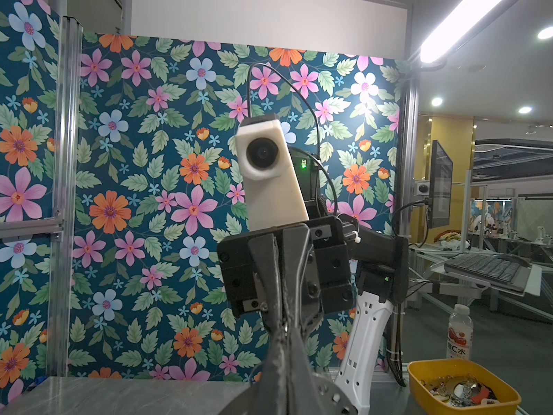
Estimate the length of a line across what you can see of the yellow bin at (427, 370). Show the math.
True span ≈ 26.2 cm
Edge pixels: (409, 386), (511, 386)
Apparent span = 511 - 409 = 102 px
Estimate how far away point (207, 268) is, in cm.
72.5
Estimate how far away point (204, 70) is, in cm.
70.2
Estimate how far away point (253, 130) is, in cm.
16.1
